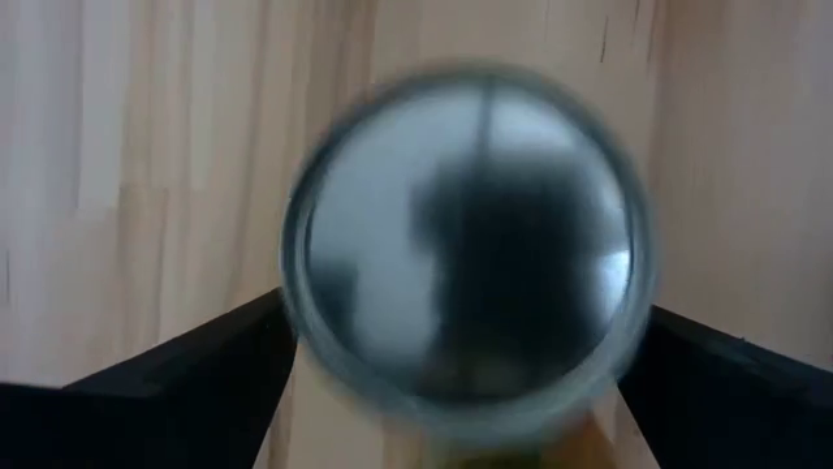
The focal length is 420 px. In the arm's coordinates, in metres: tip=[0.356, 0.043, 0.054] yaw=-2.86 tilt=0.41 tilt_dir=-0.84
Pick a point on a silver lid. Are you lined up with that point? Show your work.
Silver lid: at (466, 254)
Going straight down, the gripper lands at: (458, 312)
Gap right in the picture: about 0.004 m
Gap up in the picture: about 0.015 m
Picture right, in the arm's axes = (cos(yaw), sin(yaw)) = (cos(-2.86), sin(-2.86)) = (-0.961, -0.278)
Picture up, in the arm's axes = (-sin(yaw), cos(yaw)) = (0.278, -0.961)
Move = gap right * picture right + gap up * picture up = 0.004 * (-0.961, -0.278) + 0.015 * (0.278, -0.961) = (0.000, -0.016) m
New position = tip + move = (0.356, 0.043) + (0.000, -0.016) = (0.356, 0.027) m
Distance to move = sqrt(0.000^2 + (-0.016)^2) = 0.016 m
Lined up (within 0.02 m)? 0.016 < 0.02, so yes
